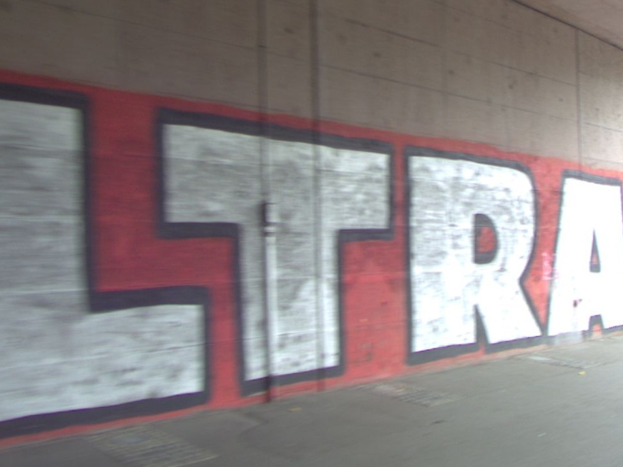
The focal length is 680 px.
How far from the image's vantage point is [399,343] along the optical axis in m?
7.19

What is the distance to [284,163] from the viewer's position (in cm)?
628

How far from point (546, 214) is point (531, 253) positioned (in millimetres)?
675

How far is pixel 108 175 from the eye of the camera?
5175 mm

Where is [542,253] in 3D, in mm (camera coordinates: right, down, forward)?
(3113, 264, 9100)

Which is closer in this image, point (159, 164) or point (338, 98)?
point (159, 164)

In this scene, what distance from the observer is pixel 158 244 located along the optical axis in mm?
5432

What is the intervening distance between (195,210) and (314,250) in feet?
4.40

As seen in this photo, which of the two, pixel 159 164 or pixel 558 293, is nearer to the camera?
pixel 159 164

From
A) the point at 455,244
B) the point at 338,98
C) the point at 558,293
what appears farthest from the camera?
the point at 558,293

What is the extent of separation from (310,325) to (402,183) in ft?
6.38

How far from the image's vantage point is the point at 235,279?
5.87 meters

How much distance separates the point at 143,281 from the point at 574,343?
6499mm

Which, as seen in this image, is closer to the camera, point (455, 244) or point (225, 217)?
point (225, 217)

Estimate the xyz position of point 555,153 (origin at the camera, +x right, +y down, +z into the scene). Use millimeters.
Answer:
(3376, -1069, 9403)

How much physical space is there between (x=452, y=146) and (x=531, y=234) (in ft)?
6.28

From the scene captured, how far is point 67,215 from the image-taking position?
16.2 ft

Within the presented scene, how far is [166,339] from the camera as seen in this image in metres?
5.43

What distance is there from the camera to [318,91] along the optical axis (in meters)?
6.63

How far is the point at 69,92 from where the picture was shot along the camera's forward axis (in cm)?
494

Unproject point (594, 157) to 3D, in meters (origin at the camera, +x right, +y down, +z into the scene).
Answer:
(4.25, -1.09, 10.17)

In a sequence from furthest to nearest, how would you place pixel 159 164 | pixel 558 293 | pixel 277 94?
1. pixel 558 293
2. pixel 277 94
3. pixel 159 164

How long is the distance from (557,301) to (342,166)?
4.33 m
